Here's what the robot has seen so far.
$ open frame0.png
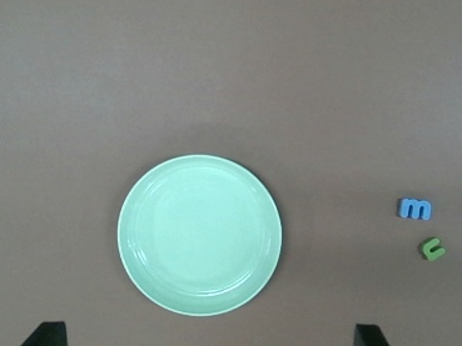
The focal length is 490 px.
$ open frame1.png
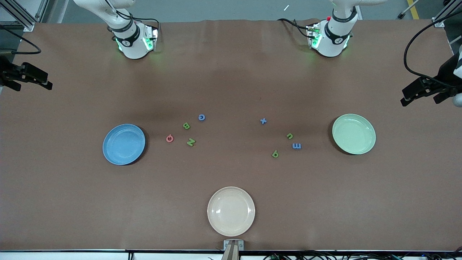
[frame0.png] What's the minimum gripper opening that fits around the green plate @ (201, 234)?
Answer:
20.0 cm.
